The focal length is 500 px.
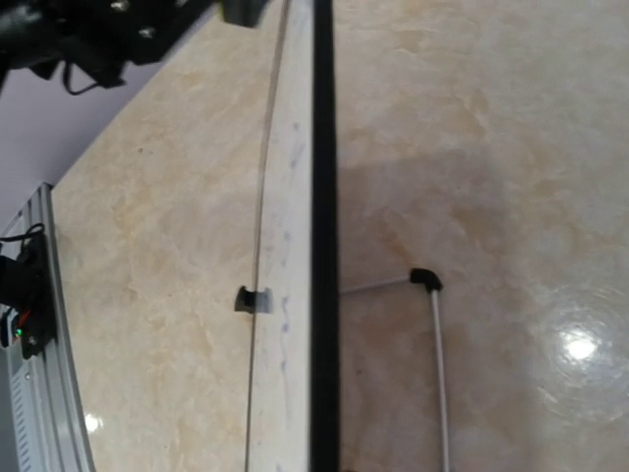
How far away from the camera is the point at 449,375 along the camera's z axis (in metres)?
0.318

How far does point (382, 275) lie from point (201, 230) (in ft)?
0.709

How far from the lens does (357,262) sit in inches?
15.44

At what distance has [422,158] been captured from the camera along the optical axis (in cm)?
39.7

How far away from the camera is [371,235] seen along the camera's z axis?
395 millimetres

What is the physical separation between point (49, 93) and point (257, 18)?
59.2 cm

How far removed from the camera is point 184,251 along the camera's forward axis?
0.512 meters

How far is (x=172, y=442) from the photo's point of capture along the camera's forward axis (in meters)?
0.421

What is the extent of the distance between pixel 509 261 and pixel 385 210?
0.109 metres

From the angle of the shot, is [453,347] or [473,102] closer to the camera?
[453,347]

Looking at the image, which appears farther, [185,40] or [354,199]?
[185,40]

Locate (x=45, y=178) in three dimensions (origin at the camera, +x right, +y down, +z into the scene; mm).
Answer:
(-445, -98, 783)

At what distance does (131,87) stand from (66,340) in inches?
15.54

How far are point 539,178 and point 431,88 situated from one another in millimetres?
133

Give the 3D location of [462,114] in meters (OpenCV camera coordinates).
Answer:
(0.124, -0.099, 0.391)

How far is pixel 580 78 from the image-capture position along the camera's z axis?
0.345 m

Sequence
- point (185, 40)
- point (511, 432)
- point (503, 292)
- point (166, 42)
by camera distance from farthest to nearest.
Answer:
point (185, 40)
point (503, 292)
point (511, 432)
point (166, 42)

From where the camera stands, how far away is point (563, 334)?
288mm

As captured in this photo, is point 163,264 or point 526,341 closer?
point 526,341

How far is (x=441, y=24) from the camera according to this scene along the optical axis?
0.443 metres

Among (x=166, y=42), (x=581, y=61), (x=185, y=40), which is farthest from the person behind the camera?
(x=185, y=40)

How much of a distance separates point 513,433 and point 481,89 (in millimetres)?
264

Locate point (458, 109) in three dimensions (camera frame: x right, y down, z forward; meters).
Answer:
(0.122, -0.104, 0.396)
